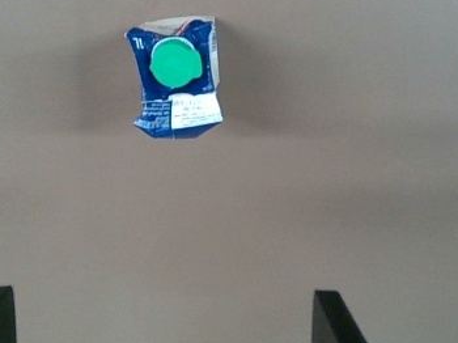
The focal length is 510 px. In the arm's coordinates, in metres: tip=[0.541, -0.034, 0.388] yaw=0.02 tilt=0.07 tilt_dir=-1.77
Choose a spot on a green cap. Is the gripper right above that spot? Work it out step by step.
Green cap: pixel (177, 60)
Spot straight below the gripper: (194, 106)
Error right in the image ≈ -0.006 m
Error up in the image ≈ 0.065 m
Image right, in the arm's axes = (cos(yaw), sin(yaw)) = (cos(0.02), sin(0.02)) = (1.000, 0.020)
Image up, in the arm's axes = (-sin(yaw), cos(yaw)) = (-0.020, 1.000)
Move = error right × image right + error up × image up = -0.006 × (1.000, 0.020) + 0.065 × (-0.020, 1.000) = (-0.007, 0.065) m
New position = tip + move = (0.541, -0.034) + (-0.007, 0.065) = (0.534, 0.031) m
Length of the move = √((-0.007)² + 0.065²) = 0.065 m
Lined up (within 0.02 m)? 0.065 ≥ 0.02, so no
